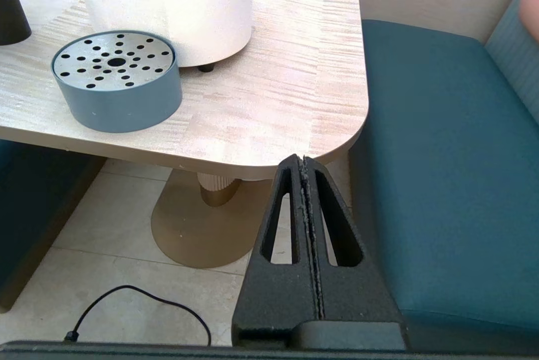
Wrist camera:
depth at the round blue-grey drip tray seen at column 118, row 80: 30.4 centimeters
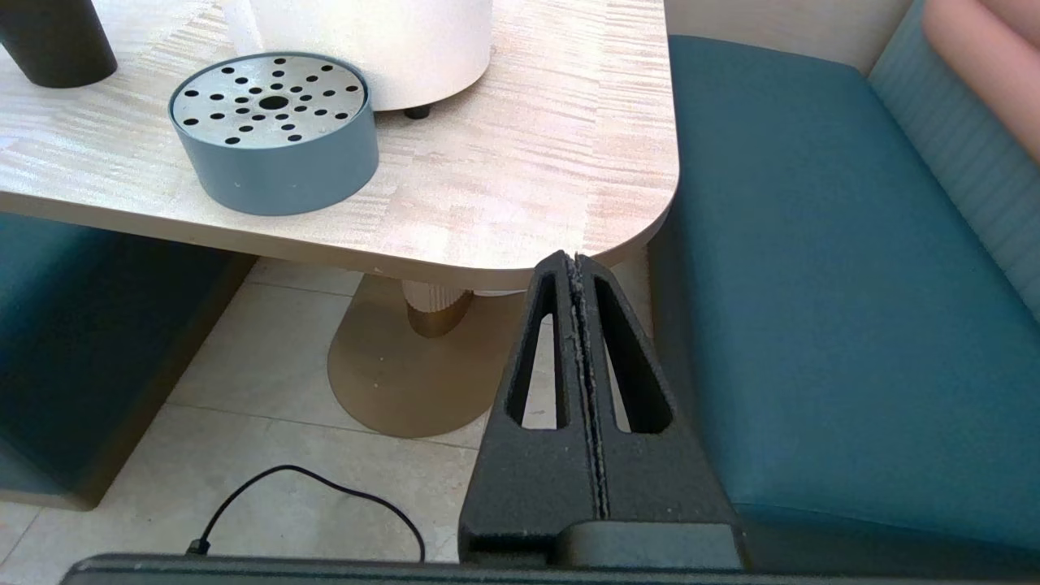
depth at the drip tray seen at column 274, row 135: 30.6 centimeters
